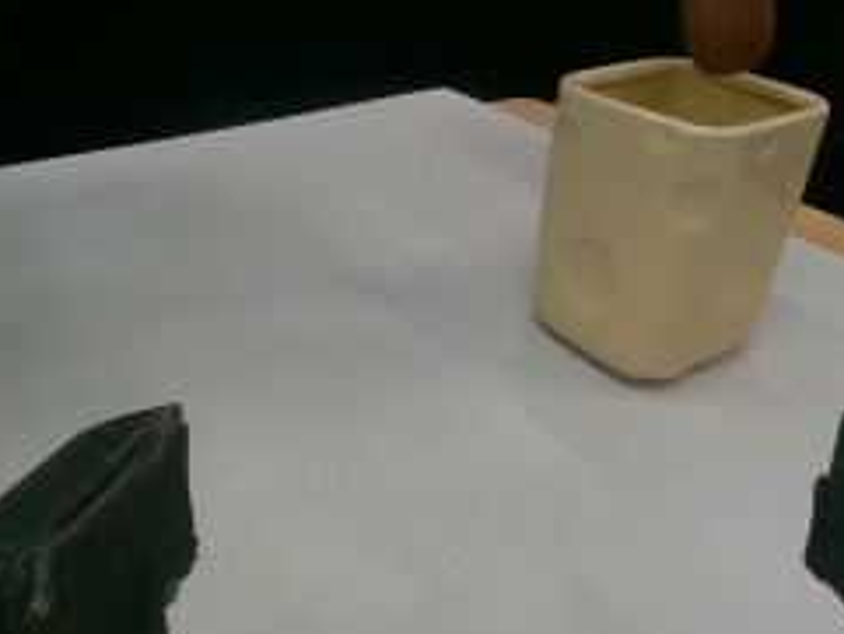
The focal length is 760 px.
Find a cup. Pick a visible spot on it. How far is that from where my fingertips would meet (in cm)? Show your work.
Where the fingertips would meet: at (486, 450), depth ≈ 11.2 cm
Cup: at (681, 145), depth ≈ 25.6 cm
Forward = object depth − fingertip depth = 25.6 − 11.2 = 14.4 cm
Right of the fingertips ≈ 7.7 cm
Down from the fingertips ≈ -9.4 cm
Total distance = √(forward² + right² + down²) = √(14.4² + 7.7² + (-9.4)²) = 18.8 cm
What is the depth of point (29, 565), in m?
0.062
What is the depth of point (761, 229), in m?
0.292
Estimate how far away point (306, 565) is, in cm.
24.1
